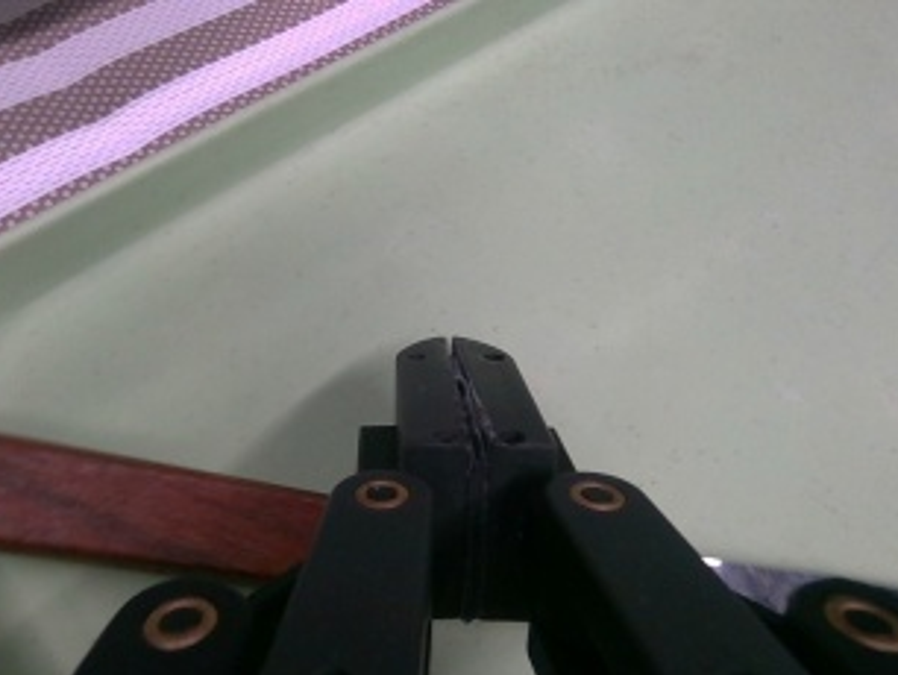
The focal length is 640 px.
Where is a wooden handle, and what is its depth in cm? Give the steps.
Location: (124, 509)
Opposite edges: (115, 560), (127, 458)
Size in pixels = √((127 − 115)² + (560 − 458)²) = 103 px
True size ≈ 1.5 cm
Depth = focal length × true size ÷ size in pixels = 640 × 1.5 ÷ 103 = 9.3 cm
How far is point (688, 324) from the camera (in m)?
0.130
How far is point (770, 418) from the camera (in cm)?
12.4
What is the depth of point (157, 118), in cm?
13.3
